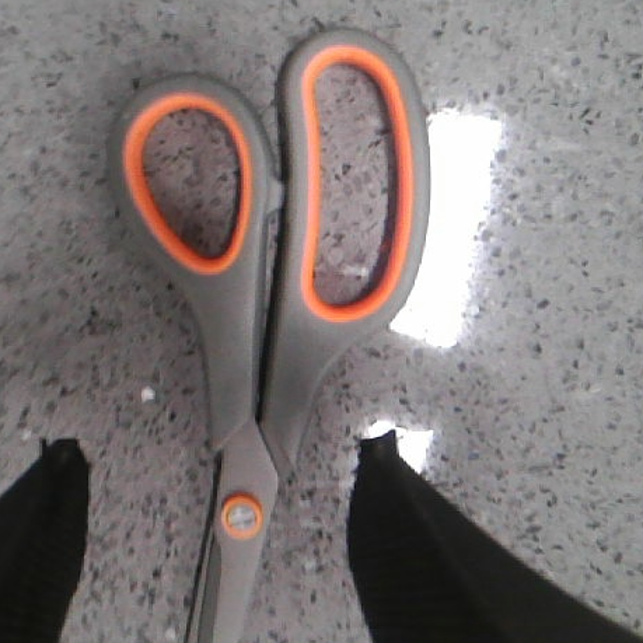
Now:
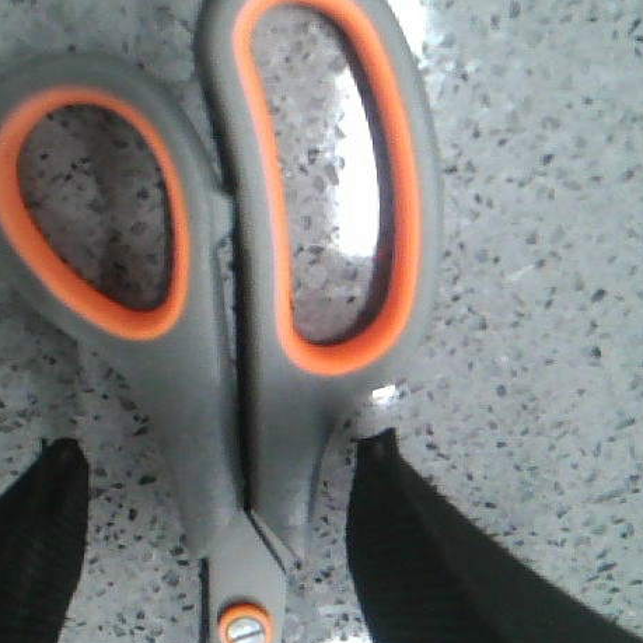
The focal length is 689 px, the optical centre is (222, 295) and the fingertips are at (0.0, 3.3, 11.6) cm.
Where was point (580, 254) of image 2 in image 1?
[532, 270]
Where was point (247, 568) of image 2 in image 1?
[250, 466]
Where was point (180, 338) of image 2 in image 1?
[230, 279]
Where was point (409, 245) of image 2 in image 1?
[401, 241]
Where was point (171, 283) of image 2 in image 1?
[231, 242]
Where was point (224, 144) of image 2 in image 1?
[285, 151]
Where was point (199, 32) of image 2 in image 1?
[281, 74]
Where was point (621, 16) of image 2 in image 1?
[576, 104]
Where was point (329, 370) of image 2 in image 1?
[332, 320]
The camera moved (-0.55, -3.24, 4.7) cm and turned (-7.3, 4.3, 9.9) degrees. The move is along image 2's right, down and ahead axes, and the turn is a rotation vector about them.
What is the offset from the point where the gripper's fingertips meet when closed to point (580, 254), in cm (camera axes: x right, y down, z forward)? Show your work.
Same point in image 1: (532, 270)
Lens distortion: small
With the camera's turn undone = (532, 270) rotated by (7.3, -4.3, -9.9) degrees = (460, 135)
Parallax in x = 460 − 580 = -120 px
Pixels from centre = 460 − 222 = 238 px
Depth = (focal length × move right − pixels from centre × move ahead) ÷ parallax = (689 × (-0.55) − 238 × 4.7) ÷ (-120) = (-378.95 − 1118.6) ÷ (-120) = -1497.55 ÷ (-120) = 12.5 cm
Right of the camera = (x − centre x) × depth ÷ focal length = (580 − 222) × 12.5 ÷ 689 = 6.5 cm
Down from the camera = (y − centre y) × depth ÷ focal length = (254 − 295) × 12.5 ÷ 689 = -0.7 cm
From the fingertips = (right, down, depth) − fingertips = (6.5, -0.7, 12.5) − (0.0, 3.3, 11.6) = (6.5, -4.0, 0.9) cm
Would the fingertips close on that exact spot? no
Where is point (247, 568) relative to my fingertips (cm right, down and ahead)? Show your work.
Same point in image 1: (250, 466)
Lens distortion: small
With the camera's turn undone = (250, 466) rotated by (7.3, -4.3, -9.9) degrees = (219, 373)
Parallax in y = 373 − 568 = -195 px
Pixels from centre = 373 − 295 = 78 px
Depth = (focal length × move down − pixels from centre × move ahead) ÷ parallax = (689 × (-3.24) − 78 × 4.7) ÷ (-195) = (-2232.36 − 366.6) ÷ (-195) = -2598.96 ÷ (-195) = 13.3 cm
Right of the camera = (x − centre x) × depth ÷ focal length = (247 − 222) × 13.3 ÷ 689 = 0.5 cm
Down from the camera = (y − centre y) × depth ÷ focal length = (568 − 295) × 13.3 ÷ 689 = 5.3 cm
From the fingertips = (right, down, depth) − fingertips = (0.5, 5.3, 13.3) − (0.0, 3.3, 11.6) = (0.5, 2.0, 1.7) cm
Would the fingertips close on that exact spot? no
